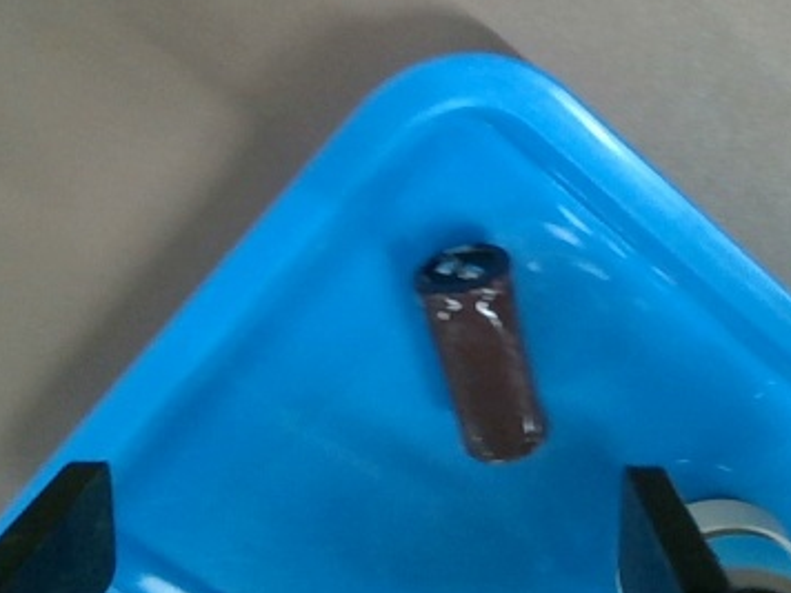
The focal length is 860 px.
(1) The brown capacitor: how wide? Round it. Say it as you would aloud.
Solution: Two centimetres
(2) Seen from the camera, which is farther off, the brown capacitor or the blue tray?
Solution: The blue tray
(3) The brown capacitor: how long? Round it. Say it as you would aloud.
Solution: Seven centimetres
